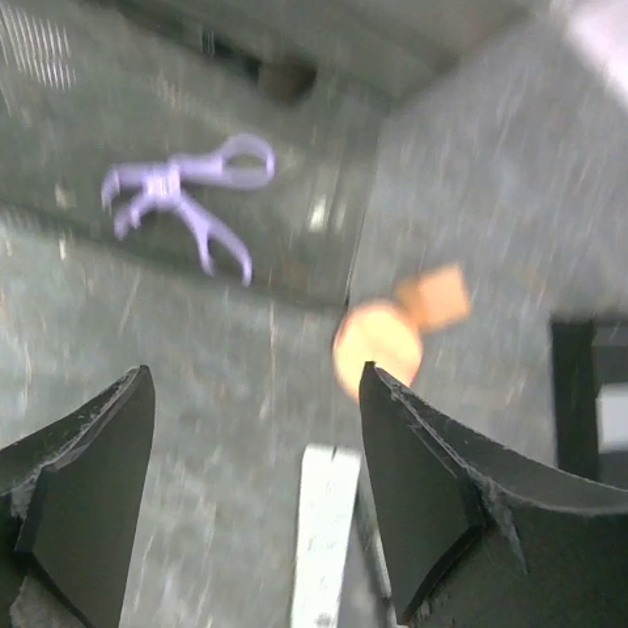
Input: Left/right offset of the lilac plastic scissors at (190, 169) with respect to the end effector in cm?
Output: Left 3.8 centimeters.
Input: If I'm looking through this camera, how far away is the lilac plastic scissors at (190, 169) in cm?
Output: 30.5 centimeters.
